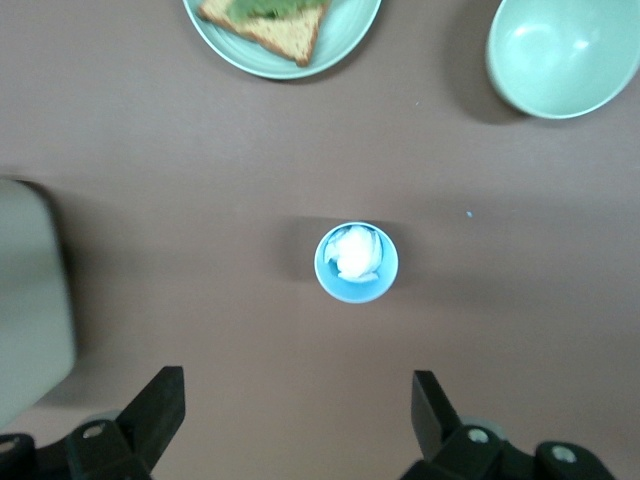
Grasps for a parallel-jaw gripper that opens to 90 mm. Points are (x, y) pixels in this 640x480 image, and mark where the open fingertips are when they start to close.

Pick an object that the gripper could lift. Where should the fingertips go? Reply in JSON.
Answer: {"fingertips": [[314, 263], [396, 246]]}

